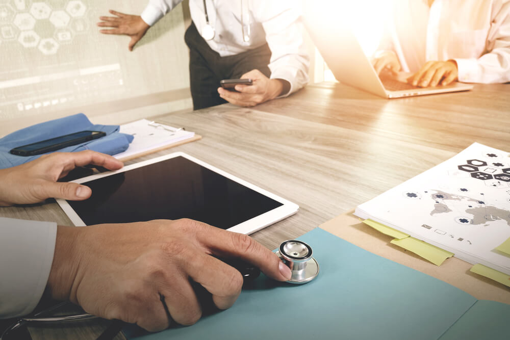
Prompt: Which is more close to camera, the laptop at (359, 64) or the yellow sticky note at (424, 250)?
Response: the yellow sticky note

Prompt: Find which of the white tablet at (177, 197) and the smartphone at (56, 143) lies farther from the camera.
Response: the smartphone

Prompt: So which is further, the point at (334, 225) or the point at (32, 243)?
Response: the point at (334, 225)

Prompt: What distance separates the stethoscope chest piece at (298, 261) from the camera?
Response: approximately 0.29 m

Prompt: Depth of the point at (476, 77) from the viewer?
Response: approximately 0.80 m

